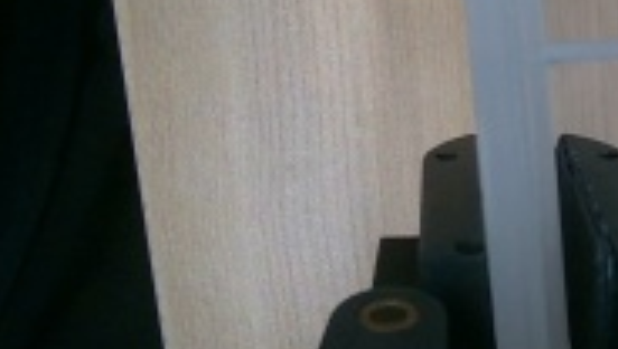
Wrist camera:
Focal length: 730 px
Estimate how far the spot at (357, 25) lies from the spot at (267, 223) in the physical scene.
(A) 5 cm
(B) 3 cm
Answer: (A)
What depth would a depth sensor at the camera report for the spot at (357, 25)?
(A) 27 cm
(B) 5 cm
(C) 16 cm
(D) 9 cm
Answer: (C)
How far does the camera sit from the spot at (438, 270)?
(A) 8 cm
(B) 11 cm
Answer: (A)
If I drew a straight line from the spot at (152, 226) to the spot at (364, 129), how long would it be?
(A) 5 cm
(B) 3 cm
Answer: (A)
